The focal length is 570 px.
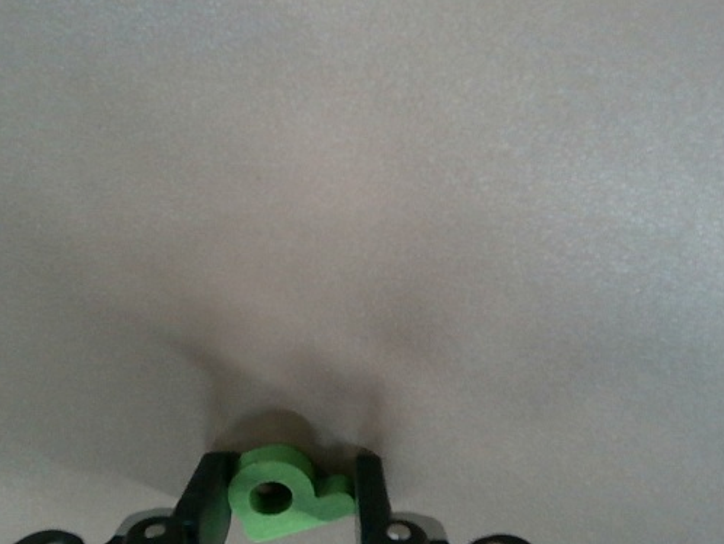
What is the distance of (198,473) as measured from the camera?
0.143 metres

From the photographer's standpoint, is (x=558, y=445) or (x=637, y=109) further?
(x=558, y=445)

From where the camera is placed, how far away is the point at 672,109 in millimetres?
130

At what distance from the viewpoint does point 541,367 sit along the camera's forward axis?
0.146m

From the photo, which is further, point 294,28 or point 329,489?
point 329,489

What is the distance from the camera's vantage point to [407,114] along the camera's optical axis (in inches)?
5.08

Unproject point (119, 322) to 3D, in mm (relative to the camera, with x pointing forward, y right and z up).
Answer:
(140, -62, -13)

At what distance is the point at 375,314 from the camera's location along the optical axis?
14.1 centimetres

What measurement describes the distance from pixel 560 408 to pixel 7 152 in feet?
0.496

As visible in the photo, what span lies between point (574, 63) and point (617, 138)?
0.064ft

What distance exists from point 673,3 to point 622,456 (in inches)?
4.33

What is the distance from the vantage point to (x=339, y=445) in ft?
0.495

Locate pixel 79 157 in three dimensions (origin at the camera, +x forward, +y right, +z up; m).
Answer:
(0.129, -0.067, 0.027)

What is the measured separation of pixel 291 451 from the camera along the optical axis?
148mm

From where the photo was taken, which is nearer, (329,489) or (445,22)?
(445,22)

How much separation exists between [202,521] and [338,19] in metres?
0.115

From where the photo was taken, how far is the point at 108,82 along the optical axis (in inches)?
4.93

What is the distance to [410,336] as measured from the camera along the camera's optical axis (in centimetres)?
14.3

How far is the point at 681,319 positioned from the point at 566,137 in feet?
0.179

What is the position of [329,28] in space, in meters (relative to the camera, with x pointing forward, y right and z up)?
(0.124, -0.007, 0.053)

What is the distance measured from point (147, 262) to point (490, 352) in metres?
0.089
